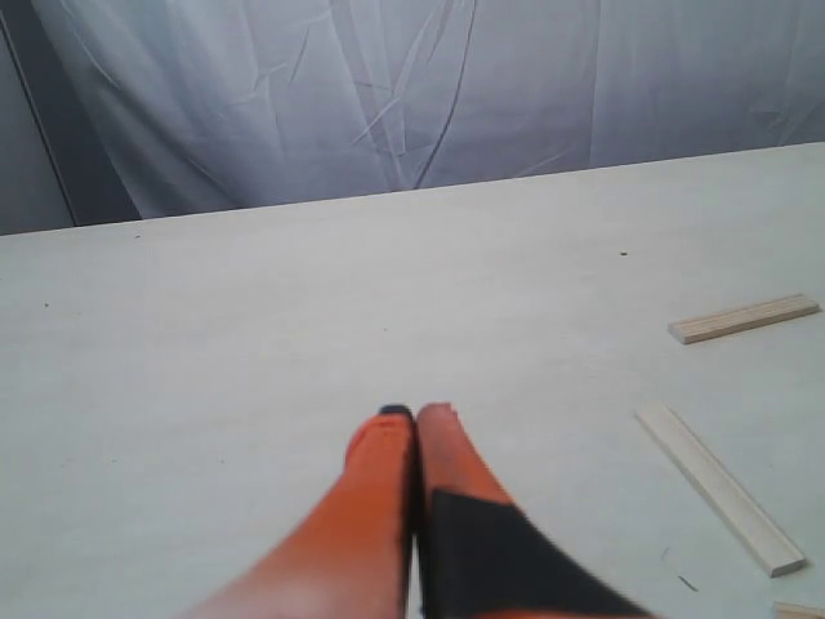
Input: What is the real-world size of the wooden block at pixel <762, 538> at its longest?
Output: Approximately 11 cm.
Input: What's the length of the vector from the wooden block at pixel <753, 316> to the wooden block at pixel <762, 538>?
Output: Approximately 19 cm.
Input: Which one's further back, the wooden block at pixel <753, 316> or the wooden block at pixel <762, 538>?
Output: The wooden block at pixel <753, 316>.
